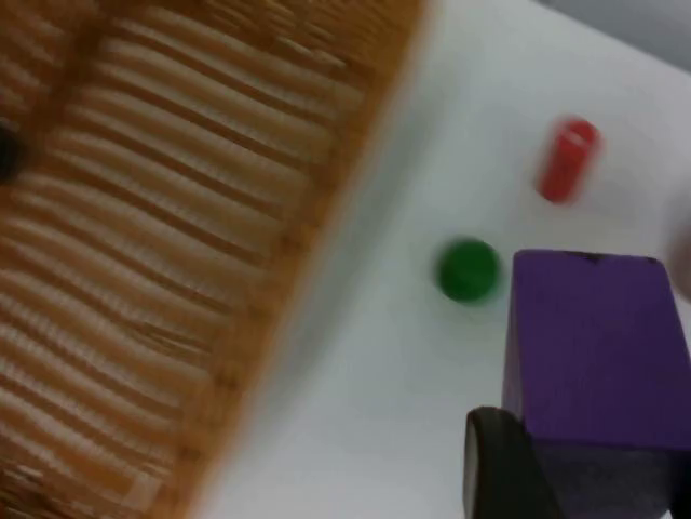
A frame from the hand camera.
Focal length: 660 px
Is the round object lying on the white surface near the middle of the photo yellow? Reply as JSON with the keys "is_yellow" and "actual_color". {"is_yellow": false, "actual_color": "green"}
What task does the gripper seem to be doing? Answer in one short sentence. It seems to be holding a block and moving it over a table, near a woven container.
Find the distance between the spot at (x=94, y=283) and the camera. Roughly 18.2 inches.
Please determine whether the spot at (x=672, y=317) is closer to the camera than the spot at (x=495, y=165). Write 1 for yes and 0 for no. 1
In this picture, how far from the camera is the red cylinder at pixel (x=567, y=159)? 17.0 inches or so.
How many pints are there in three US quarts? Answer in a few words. Six pints
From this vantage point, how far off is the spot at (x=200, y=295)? It's about 17.9 inches away.
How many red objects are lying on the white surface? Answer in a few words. Just one
